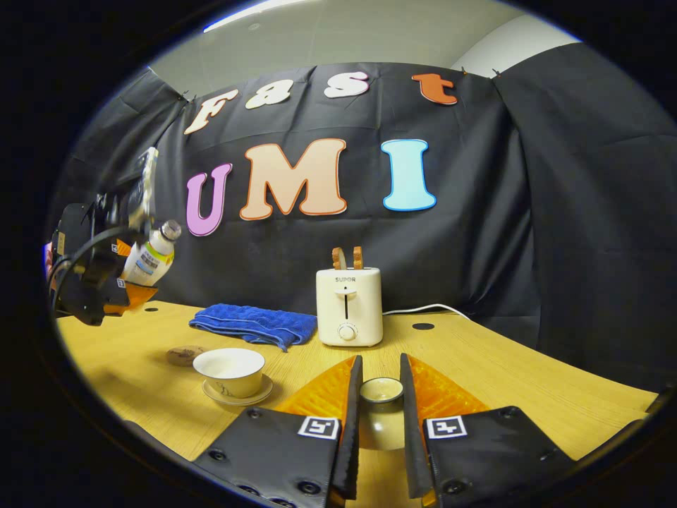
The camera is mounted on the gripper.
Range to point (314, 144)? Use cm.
Looks like 77.9 centimeters.
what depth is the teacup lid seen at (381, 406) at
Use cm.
Roughly 9.4 centimeters.
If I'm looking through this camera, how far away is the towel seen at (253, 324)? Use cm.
The camera is 48.3 centimeters from the towel seen at (253, 324).
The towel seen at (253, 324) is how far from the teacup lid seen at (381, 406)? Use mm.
Somewhere around 457 millimeters.
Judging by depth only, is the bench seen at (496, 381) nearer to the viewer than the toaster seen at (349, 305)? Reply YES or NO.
YES
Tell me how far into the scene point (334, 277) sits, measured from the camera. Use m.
Approximately 0.429 meters.
